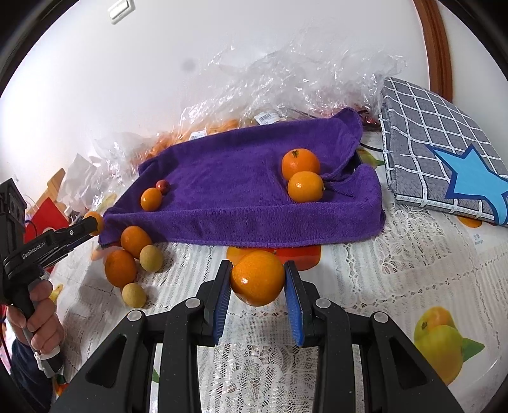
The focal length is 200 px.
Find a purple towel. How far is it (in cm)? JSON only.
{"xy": [228, 194], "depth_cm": 23.7}
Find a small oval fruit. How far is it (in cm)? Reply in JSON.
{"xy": [305, 187], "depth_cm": 17.2}
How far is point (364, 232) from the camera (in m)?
0.138
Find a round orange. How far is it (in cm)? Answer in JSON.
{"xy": [298, 159], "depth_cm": 19.4}
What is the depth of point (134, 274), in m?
0.171
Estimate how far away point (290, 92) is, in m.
0.325
